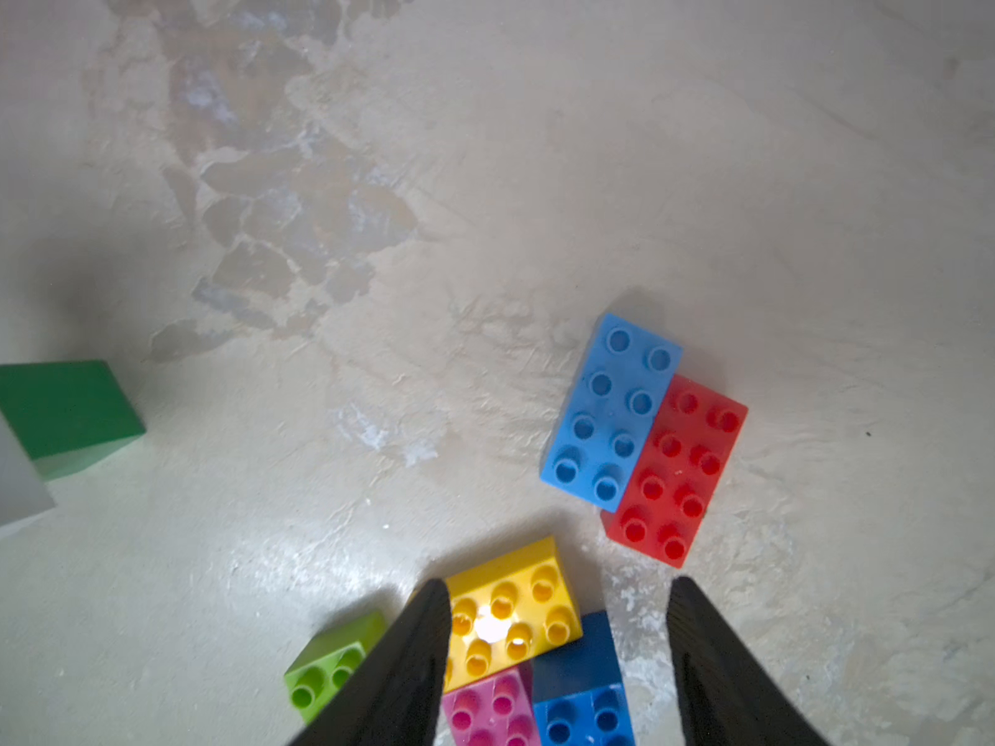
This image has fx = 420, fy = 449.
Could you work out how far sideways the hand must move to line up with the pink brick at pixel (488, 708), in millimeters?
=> From here, 28 millimeters to the left.
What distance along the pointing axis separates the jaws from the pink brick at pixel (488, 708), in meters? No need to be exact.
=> 0.03 meters along the approach axis.
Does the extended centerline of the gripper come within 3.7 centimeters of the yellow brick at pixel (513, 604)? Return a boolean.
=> False
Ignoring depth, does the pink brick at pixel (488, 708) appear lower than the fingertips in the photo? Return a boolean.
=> True.
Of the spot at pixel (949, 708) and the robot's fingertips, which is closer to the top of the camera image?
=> The robot's fingertips are closer to the top edge than the spot at pixel (949, 708).
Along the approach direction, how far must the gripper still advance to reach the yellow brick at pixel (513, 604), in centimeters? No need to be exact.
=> Still 4 centimeters.
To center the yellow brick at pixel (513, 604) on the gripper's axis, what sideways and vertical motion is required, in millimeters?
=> Go 18 millimeters to the left and 54 millimeters down.
